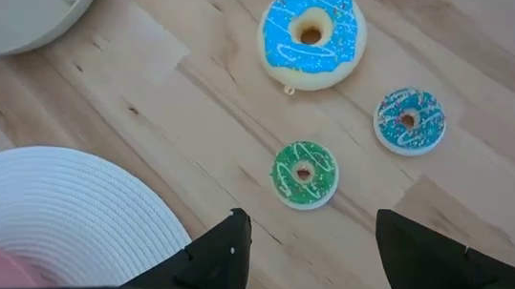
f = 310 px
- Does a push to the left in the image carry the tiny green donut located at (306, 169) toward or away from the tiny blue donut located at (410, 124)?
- Away from
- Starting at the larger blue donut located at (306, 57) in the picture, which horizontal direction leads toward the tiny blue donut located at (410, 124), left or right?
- Right
